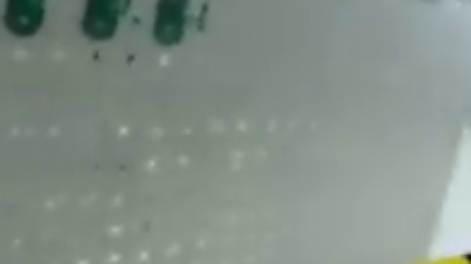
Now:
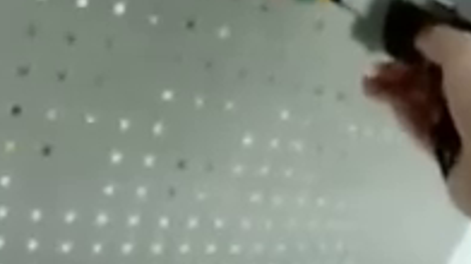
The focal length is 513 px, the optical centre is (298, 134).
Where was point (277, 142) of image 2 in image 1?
[234, 188]
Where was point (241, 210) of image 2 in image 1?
[214, 255]
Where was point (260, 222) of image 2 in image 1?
[232, 263]
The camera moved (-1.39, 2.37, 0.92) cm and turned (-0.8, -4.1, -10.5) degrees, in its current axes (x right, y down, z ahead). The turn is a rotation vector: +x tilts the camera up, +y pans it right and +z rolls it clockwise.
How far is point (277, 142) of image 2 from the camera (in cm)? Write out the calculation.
In image 1: (234, 188)
Lens distortion: small
Corrected for the turn = (234, 188) rotated by (0.8, 4.1, 10.5) degrees = (263, 171)
Parallax in y = 171 − 142 = 29 px
Pixels from centre = 171 − 134 = 37 px
Depth = (focal length × move down − pixels from centre × move ahead) ÷ parallax = (513 × 2.37 − 37 × 0.92) ÷ 29 = (1215.81 − 34.04) ÷ 29 = 1181.77 ÷ 29 = 40.8 cm
